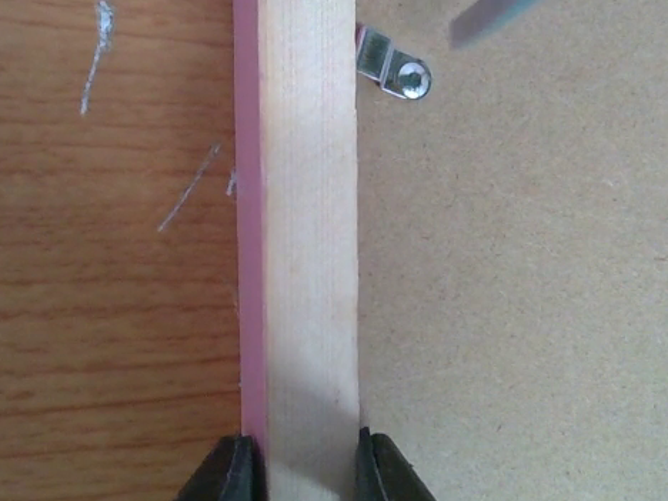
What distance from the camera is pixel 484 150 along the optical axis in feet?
0.384

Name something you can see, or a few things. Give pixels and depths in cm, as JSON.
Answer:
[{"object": "clip", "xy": [393, 66], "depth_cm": 10.8}]

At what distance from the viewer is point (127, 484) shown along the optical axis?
0.304ft

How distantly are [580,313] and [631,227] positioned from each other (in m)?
0.024

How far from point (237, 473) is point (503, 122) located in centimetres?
8.6

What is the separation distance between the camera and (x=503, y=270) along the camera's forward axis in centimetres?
11.9

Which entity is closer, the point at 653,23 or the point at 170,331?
the point at 170,331

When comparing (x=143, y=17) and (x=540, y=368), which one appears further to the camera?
(x=540, y=368)

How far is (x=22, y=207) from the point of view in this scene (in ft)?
0.283

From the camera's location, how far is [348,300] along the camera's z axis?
85 millimetres

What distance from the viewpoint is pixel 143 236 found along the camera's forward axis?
0.305 feet

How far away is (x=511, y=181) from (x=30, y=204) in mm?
92

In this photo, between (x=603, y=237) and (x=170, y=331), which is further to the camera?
(x=603, y=237)

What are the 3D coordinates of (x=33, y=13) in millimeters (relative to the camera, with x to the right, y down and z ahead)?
(-48, -38, 86)

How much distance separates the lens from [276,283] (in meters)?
0.081

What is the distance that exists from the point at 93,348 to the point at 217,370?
0.85 inches

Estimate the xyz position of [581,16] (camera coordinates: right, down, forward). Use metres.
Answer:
(0.053, -0.051, 0.126)

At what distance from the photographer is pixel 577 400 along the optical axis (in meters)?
0.127
